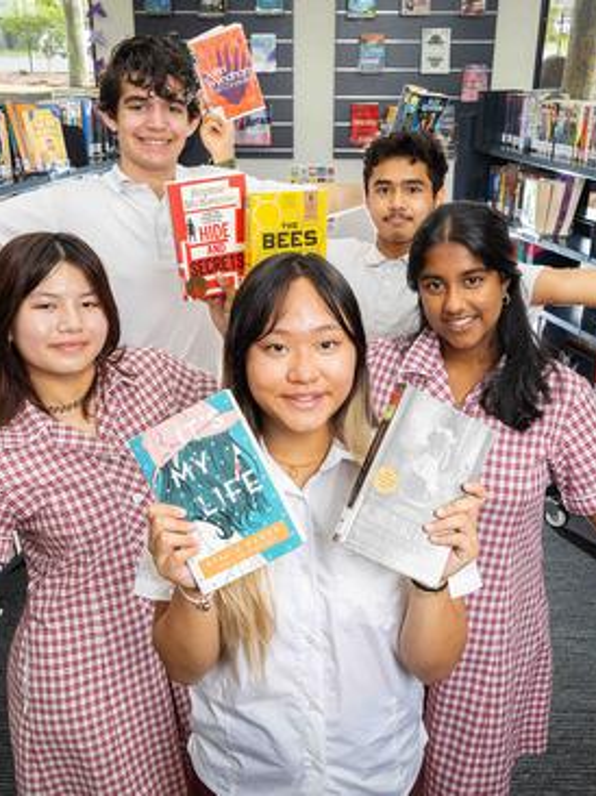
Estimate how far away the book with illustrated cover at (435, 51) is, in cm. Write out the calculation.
Edges: (436, 27), (435, 74)
Real size ~ 36.1 cm
Size in the image = sqrt((436 - 435)**2 + (74 - 27)**2) = 47 px
Focal length ~ 830 px
Distance from the camera = focal length * real size / size in the image = 830 * 36.1 / 47 = 637.5 cm
